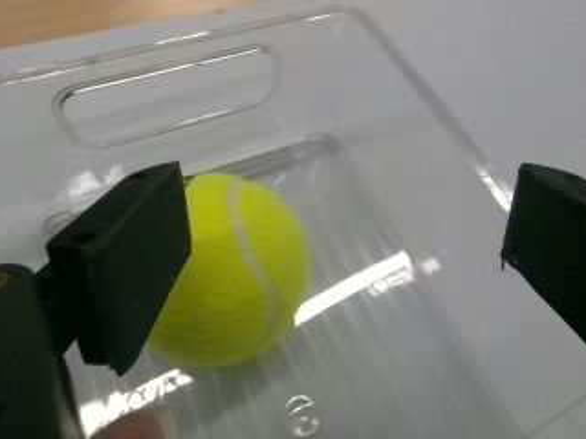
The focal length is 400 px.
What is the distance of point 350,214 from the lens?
0.192 meters

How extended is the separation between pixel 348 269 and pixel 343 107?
0.333ft

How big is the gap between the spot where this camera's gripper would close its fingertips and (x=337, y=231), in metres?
0.081

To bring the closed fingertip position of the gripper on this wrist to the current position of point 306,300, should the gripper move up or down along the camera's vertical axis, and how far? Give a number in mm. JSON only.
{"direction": "down", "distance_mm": 39}

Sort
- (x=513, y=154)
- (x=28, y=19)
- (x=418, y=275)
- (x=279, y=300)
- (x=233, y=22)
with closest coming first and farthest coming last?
(x=279, y=300), (x=418, y=275), (x=513, y=154), (x=233, y=22), (x=28, y=19)

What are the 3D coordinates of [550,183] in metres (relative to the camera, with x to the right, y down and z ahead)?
(0.055, -0.008, 0.081)

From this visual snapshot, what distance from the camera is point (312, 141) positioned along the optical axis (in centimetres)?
21.4

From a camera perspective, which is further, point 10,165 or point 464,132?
point 464,132

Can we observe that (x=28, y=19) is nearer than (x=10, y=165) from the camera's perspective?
No

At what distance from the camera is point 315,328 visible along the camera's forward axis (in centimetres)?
16.5

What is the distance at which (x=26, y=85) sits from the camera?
0.138 m

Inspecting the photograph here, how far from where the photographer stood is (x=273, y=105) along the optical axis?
226 millimetres

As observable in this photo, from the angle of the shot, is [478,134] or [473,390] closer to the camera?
[473,390]

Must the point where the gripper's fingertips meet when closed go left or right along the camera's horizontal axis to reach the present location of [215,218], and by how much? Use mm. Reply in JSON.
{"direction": "left", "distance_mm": 38}

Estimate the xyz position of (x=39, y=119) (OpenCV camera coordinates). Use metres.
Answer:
(-0.125, -0.049, 0.206)

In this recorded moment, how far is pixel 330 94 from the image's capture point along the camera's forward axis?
9.18 inches

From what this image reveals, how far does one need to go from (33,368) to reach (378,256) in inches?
5.87

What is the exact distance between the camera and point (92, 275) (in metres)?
0.068

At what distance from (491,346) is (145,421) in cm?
14.1

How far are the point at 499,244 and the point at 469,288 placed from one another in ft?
0.103

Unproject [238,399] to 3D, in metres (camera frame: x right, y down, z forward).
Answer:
(-0.020, 0.067, 0.150)

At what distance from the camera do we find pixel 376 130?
0.727 feet

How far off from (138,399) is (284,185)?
10.9cm

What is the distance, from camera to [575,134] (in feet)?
0.763

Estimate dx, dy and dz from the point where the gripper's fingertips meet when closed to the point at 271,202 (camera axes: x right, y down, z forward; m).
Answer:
(-0.020, -0.002, 0.041)

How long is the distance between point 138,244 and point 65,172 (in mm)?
147

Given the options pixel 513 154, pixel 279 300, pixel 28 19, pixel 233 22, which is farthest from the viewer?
pixel 28 19
